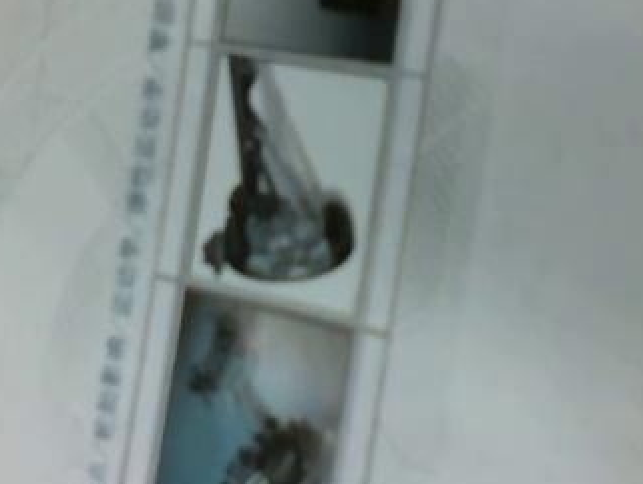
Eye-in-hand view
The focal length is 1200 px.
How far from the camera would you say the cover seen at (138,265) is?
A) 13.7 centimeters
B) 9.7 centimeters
A) 13.7 centimeters
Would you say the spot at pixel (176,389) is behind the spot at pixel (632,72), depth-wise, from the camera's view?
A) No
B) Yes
B) Yes
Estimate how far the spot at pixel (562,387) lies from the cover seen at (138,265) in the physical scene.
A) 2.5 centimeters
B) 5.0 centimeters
B) 5.0 centimeters
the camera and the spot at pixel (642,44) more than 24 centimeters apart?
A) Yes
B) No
B) No
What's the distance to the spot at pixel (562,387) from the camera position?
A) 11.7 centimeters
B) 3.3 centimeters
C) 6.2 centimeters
A) 11.7 centimeters
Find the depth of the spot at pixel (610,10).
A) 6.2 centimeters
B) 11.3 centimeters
B) 11.3 centimeters
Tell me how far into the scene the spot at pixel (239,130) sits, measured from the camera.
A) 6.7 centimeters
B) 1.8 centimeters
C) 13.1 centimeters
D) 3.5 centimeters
C) 13.1 centimeters
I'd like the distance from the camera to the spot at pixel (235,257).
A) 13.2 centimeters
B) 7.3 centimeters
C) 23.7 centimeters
A) 13.2 centimeters
